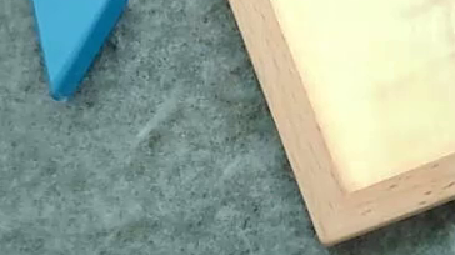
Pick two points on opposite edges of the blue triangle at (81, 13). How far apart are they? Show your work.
True size ≈ 2.4 cm
Endpoints: (35, 23), (127, 4)
Apparent size = √((127 − 35)² + (23 − 4)²) = 94 px
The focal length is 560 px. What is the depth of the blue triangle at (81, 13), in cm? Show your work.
Depth = focal length × true size ÷ apparent size = 560 × 2.4 ÷ 94 = 14.3 cm
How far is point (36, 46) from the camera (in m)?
0.160
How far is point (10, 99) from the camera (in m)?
0.158
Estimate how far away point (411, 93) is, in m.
0.139
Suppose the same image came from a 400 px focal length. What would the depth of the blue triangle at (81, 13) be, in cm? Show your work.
Depth = focal length × true size ÷ apparent size = 400 × 2.4 ÷ 94 = 10.2 cm
